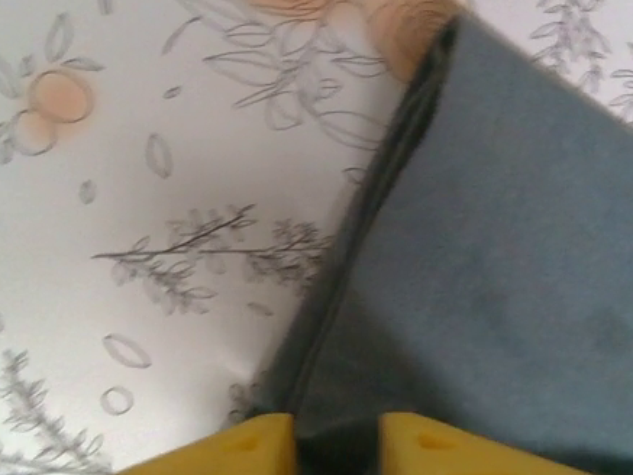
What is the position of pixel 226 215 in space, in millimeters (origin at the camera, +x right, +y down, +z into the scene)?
(-21, -5, 133)

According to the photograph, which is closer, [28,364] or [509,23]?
[28,364]

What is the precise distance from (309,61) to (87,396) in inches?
3.67

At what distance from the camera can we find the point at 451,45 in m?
0.144

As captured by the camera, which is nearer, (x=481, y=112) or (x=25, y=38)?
(x=25, y=38)

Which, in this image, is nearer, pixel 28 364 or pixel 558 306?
pixel 28 364

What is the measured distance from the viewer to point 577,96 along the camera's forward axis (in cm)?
15.2

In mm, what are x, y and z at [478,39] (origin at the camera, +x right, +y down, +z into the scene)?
(42, -52, 145)

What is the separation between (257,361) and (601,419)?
9.6cm

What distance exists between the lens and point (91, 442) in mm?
128

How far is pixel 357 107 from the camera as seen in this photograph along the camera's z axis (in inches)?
5.49

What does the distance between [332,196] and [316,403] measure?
1.99 inches

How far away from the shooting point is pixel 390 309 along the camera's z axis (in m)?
0.140

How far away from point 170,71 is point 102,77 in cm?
1.5

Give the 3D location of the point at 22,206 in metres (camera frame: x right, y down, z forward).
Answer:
(-0.064, -0.007, 0.124)

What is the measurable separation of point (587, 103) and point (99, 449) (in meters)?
0.152

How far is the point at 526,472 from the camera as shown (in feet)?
0.228

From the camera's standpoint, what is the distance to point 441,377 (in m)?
0.143

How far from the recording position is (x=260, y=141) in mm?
135

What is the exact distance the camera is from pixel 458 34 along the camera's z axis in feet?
0.473
